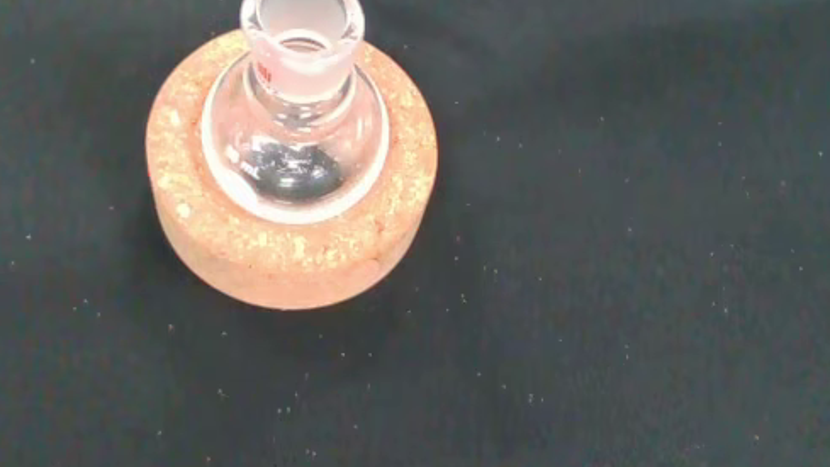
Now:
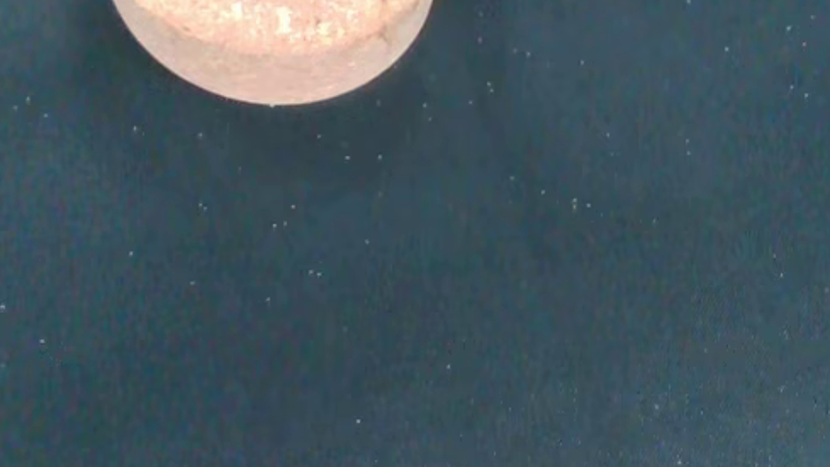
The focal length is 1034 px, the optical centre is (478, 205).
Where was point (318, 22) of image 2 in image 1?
[326, 250]
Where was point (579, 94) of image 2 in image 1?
[537, 304]
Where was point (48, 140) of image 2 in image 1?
[99, 335]
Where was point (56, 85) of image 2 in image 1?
[110, 290]
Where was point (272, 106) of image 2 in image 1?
[284, 310]
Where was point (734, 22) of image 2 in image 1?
[666, 248]
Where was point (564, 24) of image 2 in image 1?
[526, 246]
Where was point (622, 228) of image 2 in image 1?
[569, 420]
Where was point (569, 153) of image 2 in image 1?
[527, 354]
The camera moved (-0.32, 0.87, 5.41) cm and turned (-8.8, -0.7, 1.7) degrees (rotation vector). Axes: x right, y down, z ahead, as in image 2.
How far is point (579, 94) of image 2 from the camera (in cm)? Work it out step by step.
Match in image 1: (537, 304)
Lens distortion: small
Corrected for the turn = (537, 304) rotated by (8.8, 0.7, -1.7) degrees = (550, 143)
Parallax in y = 143 - 94 = 49 px
Pixels from centre = 143 - 205 = -62 px
Depth = (focal length × move down - pixels from centre × move ahead) / parallax = (1034 × 0.87 - (-62) × 5.41) / 49 = (899.58 - (-335.42)) / 49 = 1235 / 49 = 25.2 cm
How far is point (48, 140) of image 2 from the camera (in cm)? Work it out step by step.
Match in image 1: (99, 335)
Lens distortion: small
Corrected for the turn = (99, 335) rotated by (8.8, 0.7, -1.7) degrees = (118, 186)
Parallax in x = 118 - 48 = 70 px
Pixels from centre = 118 - 478 = -360 px
Depth = (focal length × move right - pixels from centre × move ahead) / parallax = (1034 × (-0.32) - (-360) × 5.41) / 70 = (-330.88 - (-1947.6)) / 70 = 1616.72 / 70 = 23.1 cm
